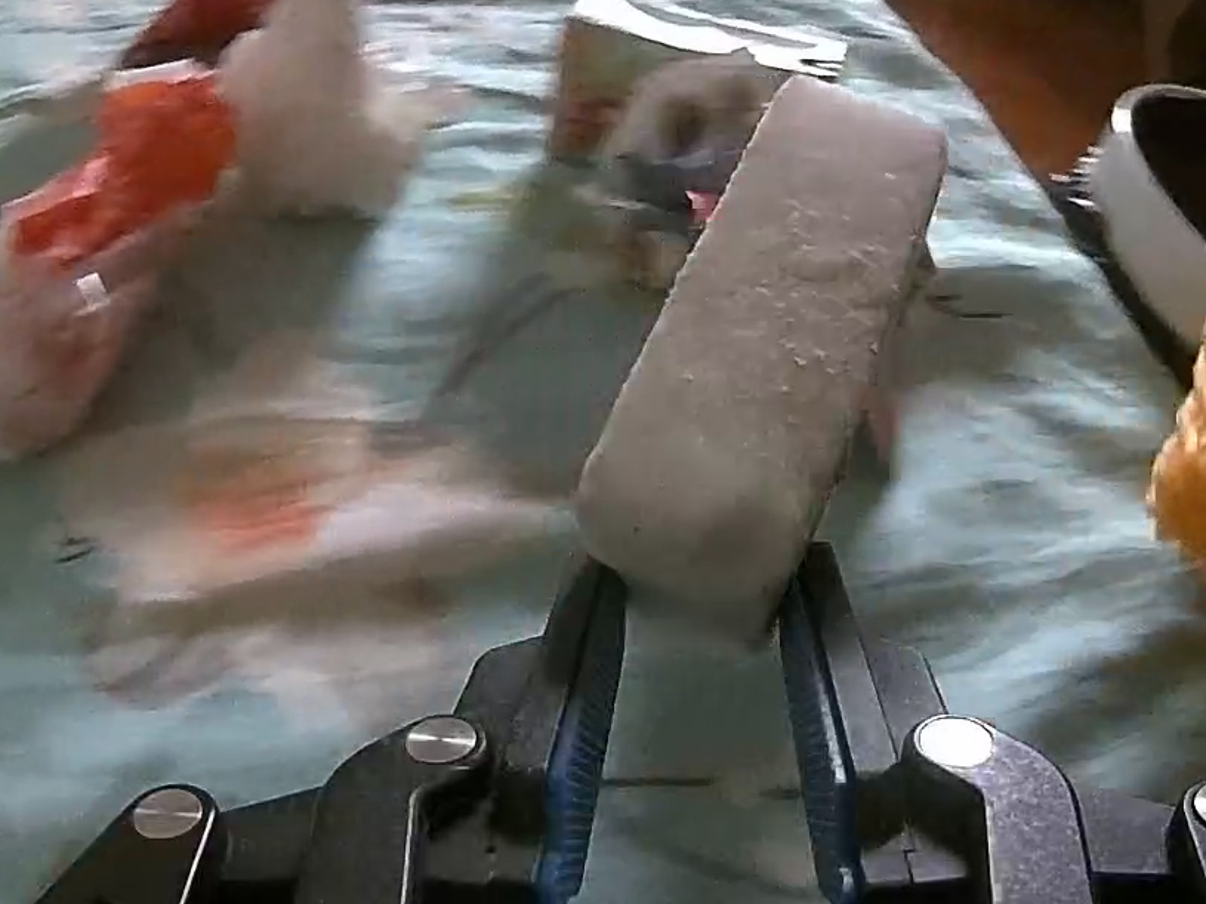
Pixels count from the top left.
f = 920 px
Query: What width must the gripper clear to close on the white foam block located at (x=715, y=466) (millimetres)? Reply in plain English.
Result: Measured across, the white foam block located at (x=715, y=466) comes to 28 mm.
